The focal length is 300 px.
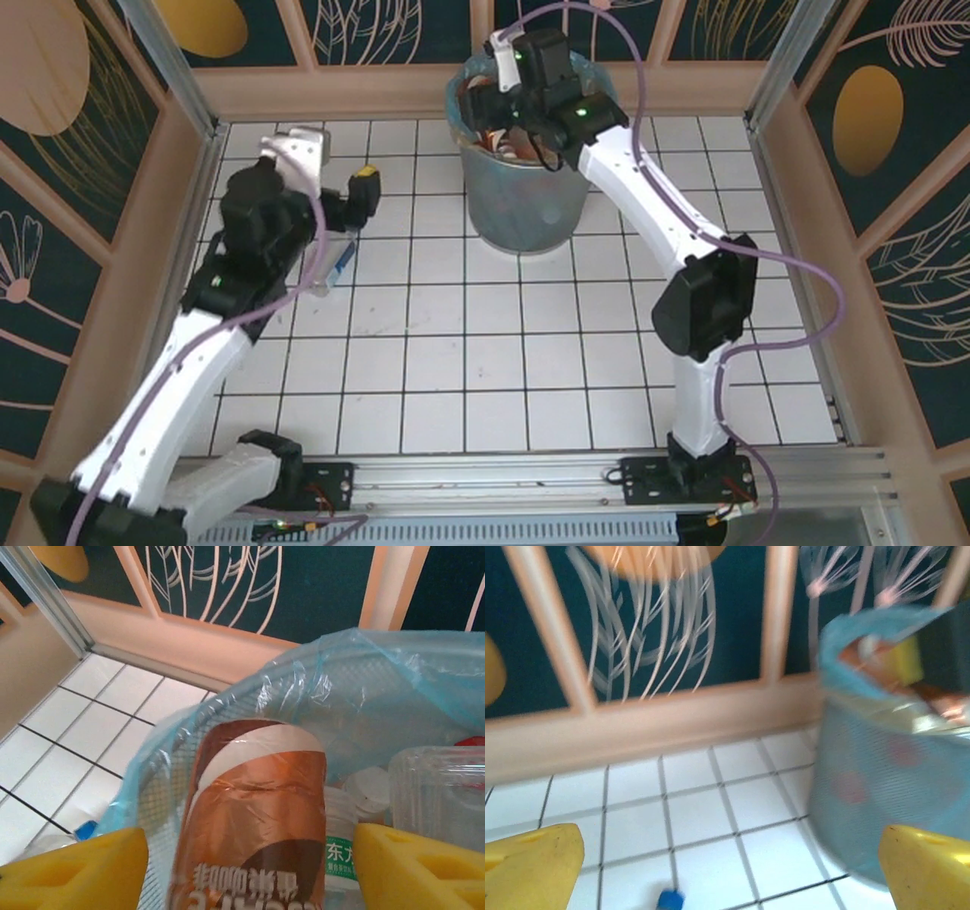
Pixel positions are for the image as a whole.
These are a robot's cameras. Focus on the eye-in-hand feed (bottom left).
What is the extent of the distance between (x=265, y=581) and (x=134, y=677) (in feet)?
1.097

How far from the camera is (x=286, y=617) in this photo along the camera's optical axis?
0.373 metres

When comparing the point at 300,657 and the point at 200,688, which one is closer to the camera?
the point at 300,657

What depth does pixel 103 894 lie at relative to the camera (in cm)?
6.7

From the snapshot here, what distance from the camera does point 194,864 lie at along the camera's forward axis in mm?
95

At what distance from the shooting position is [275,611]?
0.375m

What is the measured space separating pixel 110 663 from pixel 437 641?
599 millimetres

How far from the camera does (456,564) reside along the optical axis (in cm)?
24.7

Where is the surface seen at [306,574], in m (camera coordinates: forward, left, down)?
(0.316, -0.069, -0.166)

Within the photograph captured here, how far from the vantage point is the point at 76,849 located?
74 mm

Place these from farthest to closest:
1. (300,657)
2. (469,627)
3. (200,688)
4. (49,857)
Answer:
(200,688) → (469,627) → (300,657) → (49,857)

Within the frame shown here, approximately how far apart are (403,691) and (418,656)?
0.018m

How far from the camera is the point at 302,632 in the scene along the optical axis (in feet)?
1.249

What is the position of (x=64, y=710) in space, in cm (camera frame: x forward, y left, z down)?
(55.5, 33.2, -3.9)

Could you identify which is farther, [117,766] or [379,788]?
[117,766]

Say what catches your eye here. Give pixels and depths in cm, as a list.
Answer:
- bottle (341,850): 14.8 cm

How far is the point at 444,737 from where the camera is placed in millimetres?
165
